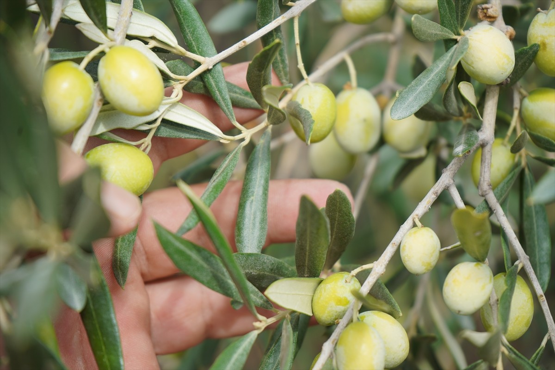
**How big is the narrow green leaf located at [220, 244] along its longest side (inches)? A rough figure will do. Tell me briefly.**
It measures roughly 2 in.

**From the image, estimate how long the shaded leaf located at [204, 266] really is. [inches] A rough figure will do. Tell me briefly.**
2 in end to end.

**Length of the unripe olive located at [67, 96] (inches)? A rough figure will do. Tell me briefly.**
1 in, roughly.

